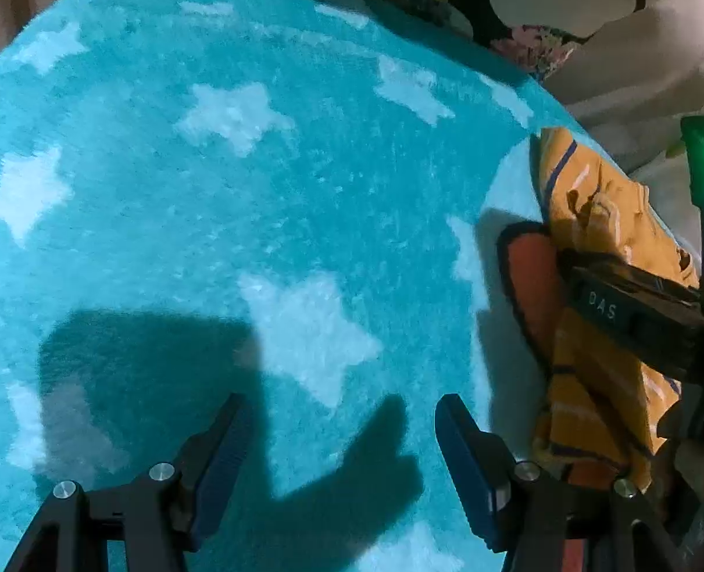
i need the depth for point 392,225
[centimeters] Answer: I'd estimate 16.5 cm.
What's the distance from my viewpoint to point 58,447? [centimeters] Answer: It's 8.7 cm away.
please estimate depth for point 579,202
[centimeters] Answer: The depth is 20.4 cm.
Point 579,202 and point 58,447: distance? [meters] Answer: Straight line: 0.308 m.
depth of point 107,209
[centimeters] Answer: Its depth is about 11.9 cm.
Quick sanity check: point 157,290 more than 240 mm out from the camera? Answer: no
